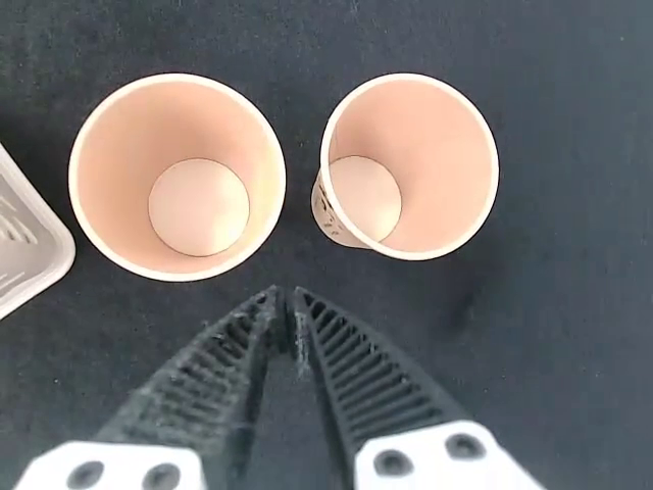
### Would you say the spot at pixel (542, 224) or the spot at pixel (360, 233) is farther from the camera? Reply in plain English.
the spot at pixel (542, 224)

### Report the depth value at the spot at pixel (490, 324). Reply in plain English.
27.6 cm, roughly.

### How far does the spot at pixel (554, 333) lie from the point of view of this shot? Reply in plain English.
28.4 cm or so.

### How far is it from the spot at pixel (544, 165) over to the spot at pixel (490, 324)? Reply in plain English.
Approximately 10.2 cm.

### Find the distance between the spot at pixel (560, 370) and the camera. Reply in plain English.
The spot at pixel (560, 370) sits about 28.4 cm away.

